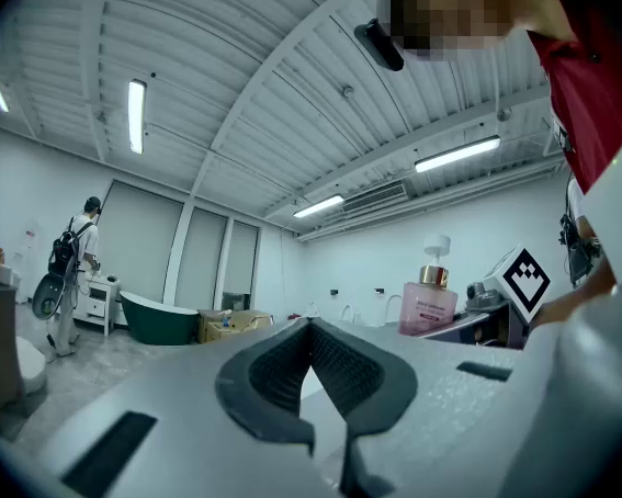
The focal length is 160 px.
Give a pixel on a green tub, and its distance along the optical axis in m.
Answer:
(162, 321), 1.887 m

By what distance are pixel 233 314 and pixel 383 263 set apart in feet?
10.60

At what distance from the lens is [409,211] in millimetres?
3291

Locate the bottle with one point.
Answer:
[426, 305]

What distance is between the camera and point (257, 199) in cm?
361.0

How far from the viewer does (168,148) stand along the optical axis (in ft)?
6.32

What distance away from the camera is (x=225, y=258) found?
11.607 ft

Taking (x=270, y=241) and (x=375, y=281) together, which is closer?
(x=375, y=281)

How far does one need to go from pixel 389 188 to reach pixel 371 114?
4.834 ft

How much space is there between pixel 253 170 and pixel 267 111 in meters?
0.99

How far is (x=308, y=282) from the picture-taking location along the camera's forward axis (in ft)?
16.31

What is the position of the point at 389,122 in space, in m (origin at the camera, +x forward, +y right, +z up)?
(1.685, 1.036, 1.617)

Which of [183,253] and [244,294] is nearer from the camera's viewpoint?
[183,253]

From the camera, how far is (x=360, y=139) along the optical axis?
201.3 cm

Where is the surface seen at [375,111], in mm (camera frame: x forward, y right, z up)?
(1557, 799, 1649)

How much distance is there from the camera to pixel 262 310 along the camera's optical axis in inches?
155.96

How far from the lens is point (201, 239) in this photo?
130.16 inches

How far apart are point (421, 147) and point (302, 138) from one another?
1.80m

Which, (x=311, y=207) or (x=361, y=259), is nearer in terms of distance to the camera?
(x=311, y=207)
